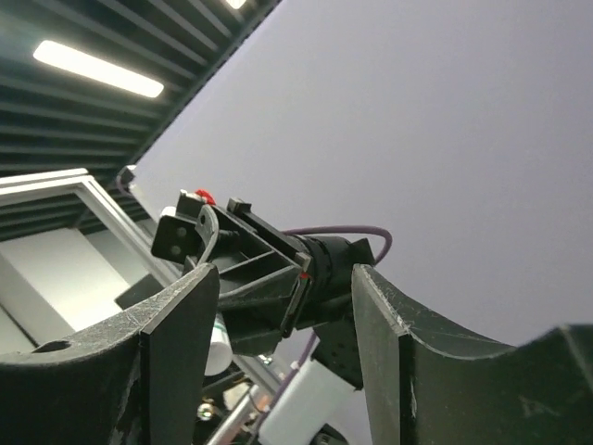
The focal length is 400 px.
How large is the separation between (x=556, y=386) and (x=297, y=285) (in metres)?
0.228

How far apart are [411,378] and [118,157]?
3692 millimetres

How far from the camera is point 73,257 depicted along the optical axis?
342.2cm

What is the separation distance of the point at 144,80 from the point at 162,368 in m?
3.041

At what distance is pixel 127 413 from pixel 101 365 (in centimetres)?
1.4

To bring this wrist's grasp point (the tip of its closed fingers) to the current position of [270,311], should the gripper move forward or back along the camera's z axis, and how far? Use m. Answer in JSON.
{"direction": "forward", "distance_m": 0.107}

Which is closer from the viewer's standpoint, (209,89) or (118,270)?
(209,89)

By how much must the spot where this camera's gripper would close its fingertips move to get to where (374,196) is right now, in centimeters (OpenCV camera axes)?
(13.9, -6.4, 54.4)

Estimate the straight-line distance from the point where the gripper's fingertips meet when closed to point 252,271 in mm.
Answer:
114

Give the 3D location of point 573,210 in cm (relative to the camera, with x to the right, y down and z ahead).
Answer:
(42.8, -1.8, 61.1)

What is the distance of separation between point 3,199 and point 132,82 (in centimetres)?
233.9

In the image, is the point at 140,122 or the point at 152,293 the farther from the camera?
the point at 140,122

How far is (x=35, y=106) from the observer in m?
2.371

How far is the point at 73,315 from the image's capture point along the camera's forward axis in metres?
3.031

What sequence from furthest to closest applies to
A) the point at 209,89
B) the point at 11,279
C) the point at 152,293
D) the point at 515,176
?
the point at 11,279 > the point at 152,293 > the point at 209,89 > the point at 515,176

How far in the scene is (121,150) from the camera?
3358 mm

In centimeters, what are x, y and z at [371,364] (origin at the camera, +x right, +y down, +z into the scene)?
(2.0, 3.9, 10.9)

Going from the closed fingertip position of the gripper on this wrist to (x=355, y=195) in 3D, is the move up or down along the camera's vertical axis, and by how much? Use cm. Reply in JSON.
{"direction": "up", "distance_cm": 6.6}

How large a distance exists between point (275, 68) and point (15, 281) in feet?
10.422

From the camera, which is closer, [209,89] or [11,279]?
[209,89]

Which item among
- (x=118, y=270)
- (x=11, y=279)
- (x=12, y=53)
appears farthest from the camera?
(x=118, y=270)

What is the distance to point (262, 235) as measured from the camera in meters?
0.299

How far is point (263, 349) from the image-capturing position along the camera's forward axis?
271 millimetres

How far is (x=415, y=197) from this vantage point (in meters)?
0.674

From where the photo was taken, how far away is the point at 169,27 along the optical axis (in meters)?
2.757

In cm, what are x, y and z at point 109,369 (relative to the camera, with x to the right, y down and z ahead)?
(-3.0, 2.4, 6.6)

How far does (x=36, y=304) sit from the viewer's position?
2.992 meters
